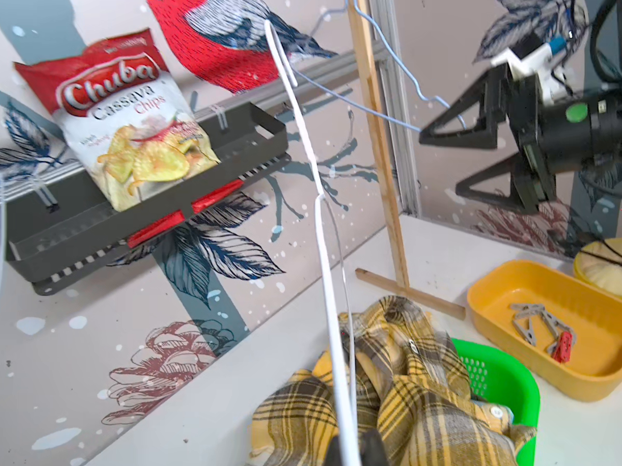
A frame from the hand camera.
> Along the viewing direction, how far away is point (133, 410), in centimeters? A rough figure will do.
About 71 centimeters from the camera.
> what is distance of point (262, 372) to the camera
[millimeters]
681 millimeters.
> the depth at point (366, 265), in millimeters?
Point (366, 265) sits about 859 millimeters away.
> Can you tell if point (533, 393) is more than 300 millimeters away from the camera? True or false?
true
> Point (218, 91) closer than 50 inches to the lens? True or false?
true
